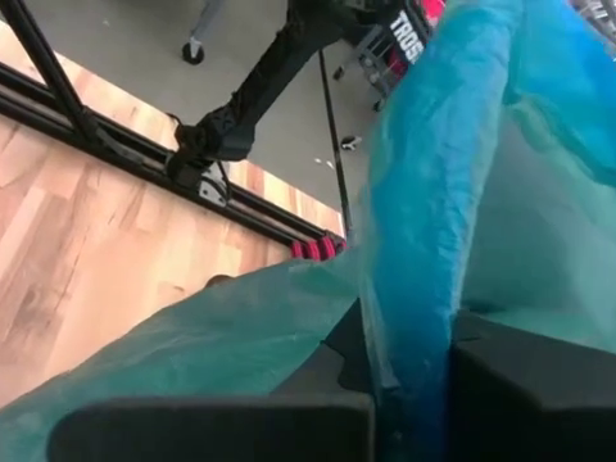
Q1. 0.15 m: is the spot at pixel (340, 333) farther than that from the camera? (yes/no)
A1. no

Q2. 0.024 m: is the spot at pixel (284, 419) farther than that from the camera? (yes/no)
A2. yes

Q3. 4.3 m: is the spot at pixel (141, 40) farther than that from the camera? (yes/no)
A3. no

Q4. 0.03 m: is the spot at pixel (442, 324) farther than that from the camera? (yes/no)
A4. yes

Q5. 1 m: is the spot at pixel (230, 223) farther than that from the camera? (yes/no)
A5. no

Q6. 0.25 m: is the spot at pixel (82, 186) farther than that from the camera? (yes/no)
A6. yes

